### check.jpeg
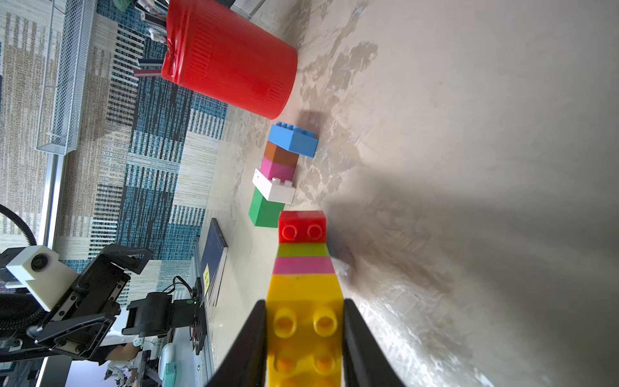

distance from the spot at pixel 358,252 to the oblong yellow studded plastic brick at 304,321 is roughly 0.096 m
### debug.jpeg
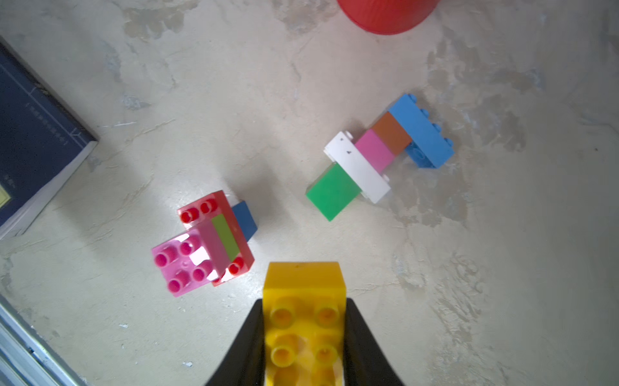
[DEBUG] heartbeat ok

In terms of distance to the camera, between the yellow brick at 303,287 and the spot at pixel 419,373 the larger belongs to the spot at pixel 419,373.
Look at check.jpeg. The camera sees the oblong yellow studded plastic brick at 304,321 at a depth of 0.082 m.
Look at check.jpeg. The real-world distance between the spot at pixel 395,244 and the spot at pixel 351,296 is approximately 0.053 m.
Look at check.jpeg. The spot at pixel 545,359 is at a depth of 0.083 m.
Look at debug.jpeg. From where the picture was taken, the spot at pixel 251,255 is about 0.183 m away.
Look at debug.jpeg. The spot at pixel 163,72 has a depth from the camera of 0.211 m.
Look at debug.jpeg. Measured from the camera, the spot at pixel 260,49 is 0.209 m away.
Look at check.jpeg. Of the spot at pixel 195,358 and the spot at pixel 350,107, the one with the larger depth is the spot at pixel 195,358.
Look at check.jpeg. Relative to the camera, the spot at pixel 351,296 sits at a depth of 0.166 m.
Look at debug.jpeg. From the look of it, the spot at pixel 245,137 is 0.217 m from the camera.
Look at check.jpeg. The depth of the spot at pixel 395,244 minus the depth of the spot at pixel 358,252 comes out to -0.026 m.
